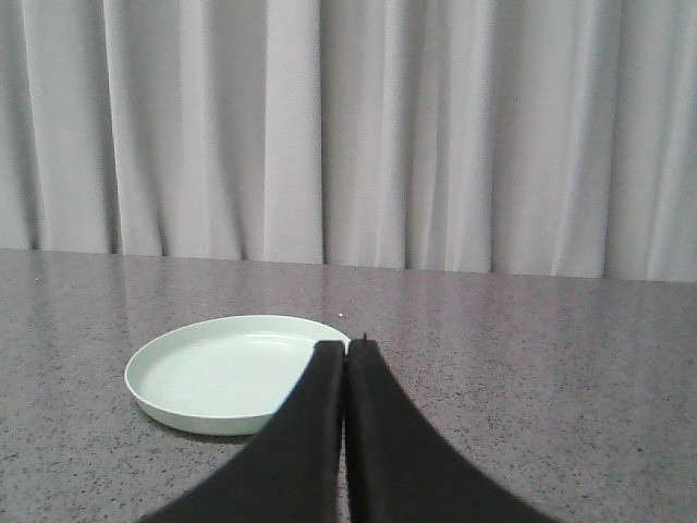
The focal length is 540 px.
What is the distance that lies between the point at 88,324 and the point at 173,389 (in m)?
0.165

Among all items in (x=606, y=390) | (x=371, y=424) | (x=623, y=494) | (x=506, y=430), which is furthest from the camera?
(x=606, y=390)

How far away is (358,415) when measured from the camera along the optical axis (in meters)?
0.087

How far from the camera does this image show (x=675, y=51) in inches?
28.40

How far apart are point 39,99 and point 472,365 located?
703 millimetres

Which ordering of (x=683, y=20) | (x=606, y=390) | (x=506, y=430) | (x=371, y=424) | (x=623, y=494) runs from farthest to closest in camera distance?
(x=683, y=20)
(x=606, y=390)
(x=506, y=430)
(x=623, y=494)
(x=371, y=424)

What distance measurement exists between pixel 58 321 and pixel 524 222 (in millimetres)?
631

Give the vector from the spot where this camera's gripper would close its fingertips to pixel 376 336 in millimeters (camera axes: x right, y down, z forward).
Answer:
(27, 65, 419)

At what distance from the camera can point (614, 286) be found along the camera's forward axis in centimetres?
75.3

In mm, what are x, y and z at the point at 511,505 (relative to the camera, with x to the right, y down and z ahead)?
(19, 30, 62)

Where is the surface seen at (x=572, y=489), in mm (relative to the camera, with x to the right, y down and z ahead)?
(134, 149, 324)

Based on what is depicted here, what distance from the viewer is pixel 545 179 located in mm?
796

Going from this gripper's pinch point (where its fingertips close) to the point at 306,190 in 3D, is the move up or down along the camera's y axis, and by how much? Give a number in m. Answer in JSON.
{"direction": "up", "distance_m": 0.105}

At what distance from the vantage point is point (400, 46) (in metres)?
0.736

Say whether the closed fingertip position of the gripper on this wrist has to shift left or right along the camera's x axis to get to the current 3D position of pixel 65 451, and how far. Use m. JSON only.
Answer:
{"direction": "left", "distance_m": 0.176}

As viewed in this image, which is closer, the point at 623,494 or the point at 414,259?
the point at 623,494

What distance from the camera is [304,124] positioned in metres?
0.763

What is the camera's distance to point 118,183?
784 mm

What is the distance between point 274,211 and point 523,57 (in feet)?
1.350

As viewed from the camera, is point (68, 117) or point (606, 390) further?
point (68, 117)

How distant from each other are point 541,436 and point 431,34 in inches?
22.52

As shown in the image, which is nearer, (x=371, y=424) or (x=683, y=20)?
(x=371, y=424)

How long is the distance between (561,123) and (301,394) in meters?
0.776

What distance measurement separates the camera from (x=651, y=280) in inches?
30.77

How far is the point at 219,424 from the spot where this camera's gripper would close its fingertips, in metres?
0.268

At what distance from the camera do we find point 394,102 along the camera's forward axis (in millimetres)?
758

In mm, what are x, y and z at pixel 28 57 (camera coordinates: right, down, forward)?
(-453, -262, 763)
